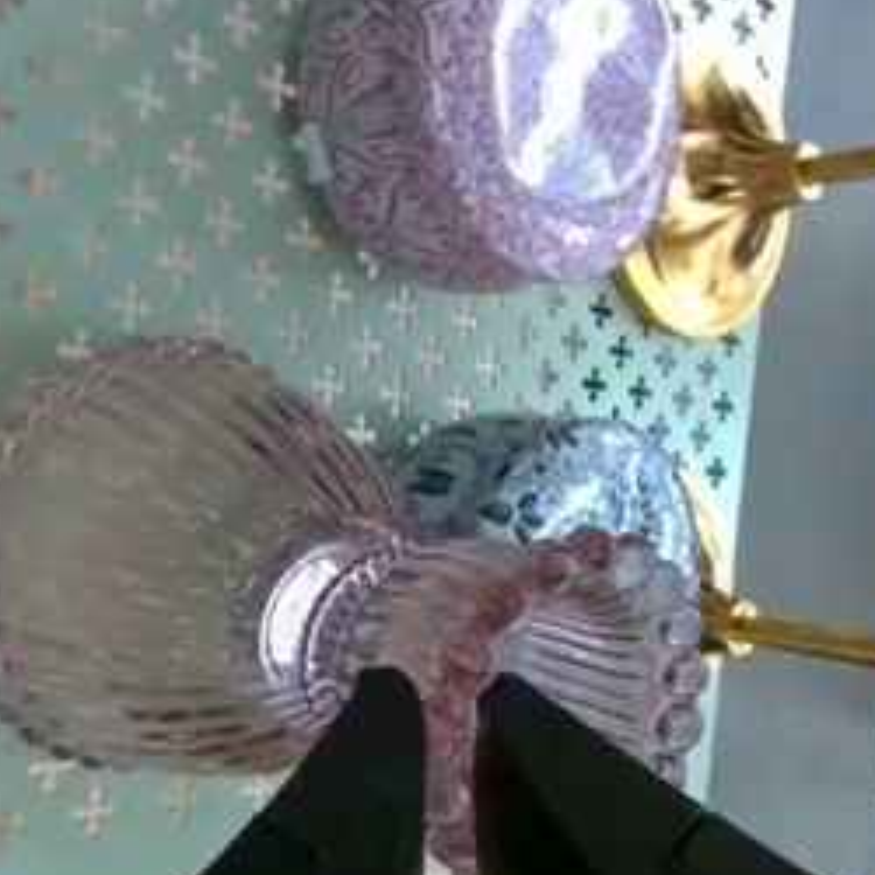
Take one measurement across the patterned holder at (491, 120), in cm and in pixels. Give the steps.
Actual size ≈ 5.8 cm
Edge pixels: (302, 103), (677, 103)
Size in pixels = 677 − 302 = 375 px
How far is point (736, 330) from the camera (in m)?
0.265
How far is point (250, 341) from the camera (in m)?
0.186
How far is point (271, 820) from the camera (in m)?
0.075
